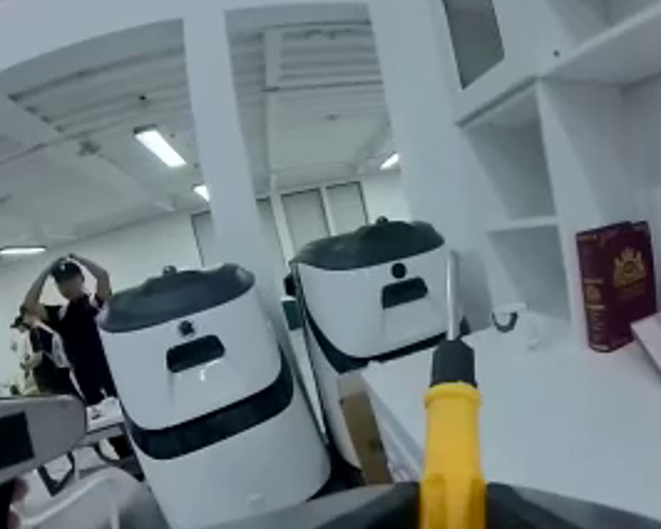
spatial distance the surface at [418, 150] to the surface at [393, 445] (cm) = 146.6
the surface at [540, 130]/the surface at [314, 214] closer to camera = surface at [540, 130]
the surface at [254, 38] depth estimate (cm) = 267.6
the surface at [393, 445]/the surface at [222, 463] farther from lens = surface at [222, 463]
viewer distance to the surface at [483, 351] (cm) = 74.6
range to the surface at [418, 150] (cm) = 178.6
